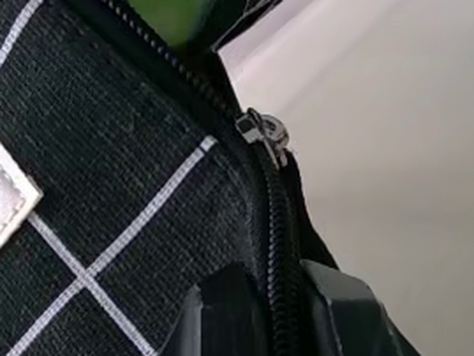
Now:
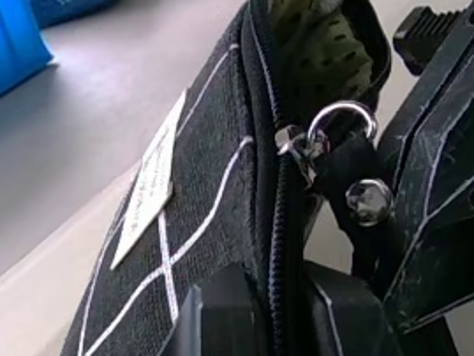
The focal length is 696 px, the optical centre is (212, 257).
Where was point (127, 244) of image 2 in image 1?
moved
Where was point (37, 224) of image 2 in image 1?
hidden
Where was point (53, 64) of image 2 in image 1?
hidden
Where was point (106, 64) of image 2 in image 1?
hidden
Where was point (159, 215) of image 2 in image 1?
moved
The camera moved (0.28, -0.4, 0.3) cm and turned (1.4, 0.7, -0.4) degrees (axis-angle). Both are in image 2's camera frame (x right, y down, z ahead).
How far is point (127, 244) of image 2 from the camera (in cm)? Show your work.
Match in image 1: it moved, so can't triangulate
Depth by eye ≈ 15.2 cm
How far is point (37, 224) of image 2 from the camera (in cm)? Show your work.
Match in image 1: hidden, so can't triangulate
Depth by eye ≈ 31.9 cm
